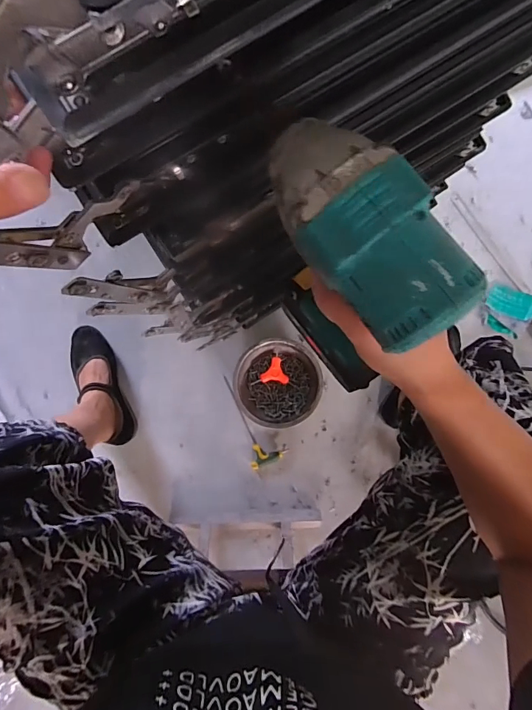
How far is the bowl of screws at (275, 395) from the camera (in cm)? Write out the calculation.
Endpoints: (233, 384), (323, 384)
Actual size: about 19.0 cm
Size in pixels = 323 - 233 = 90 px
Focal length: about 400 px
Depth = focal length * actual size / size in pixels = 400 * 19.0 / 90 = 84.4 cm
